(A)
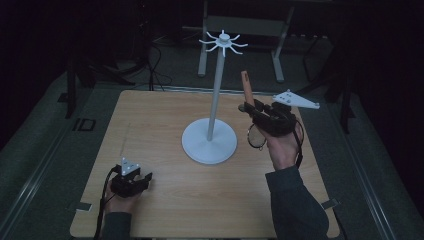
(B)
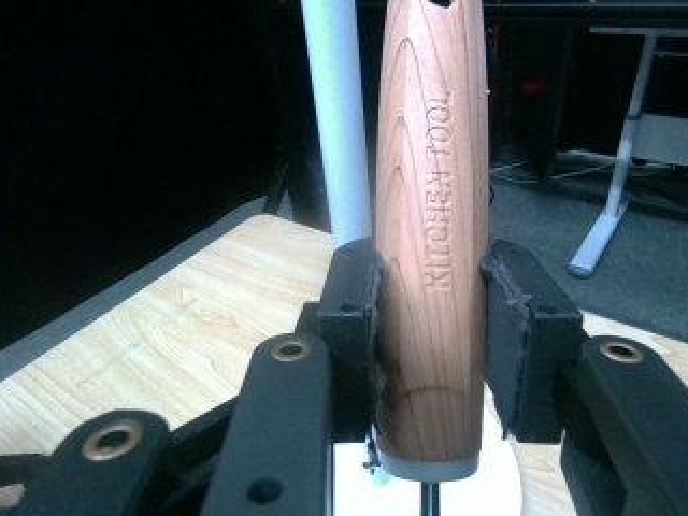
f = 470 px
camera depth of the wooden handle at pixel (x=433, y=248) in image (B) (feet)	0.3
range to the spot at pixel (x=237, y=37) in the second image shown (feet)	5.0
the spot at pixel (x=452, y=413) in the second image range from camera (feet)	0.3
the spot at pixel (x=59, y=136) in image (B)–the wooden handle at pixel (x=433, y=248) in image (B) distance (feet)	4.5
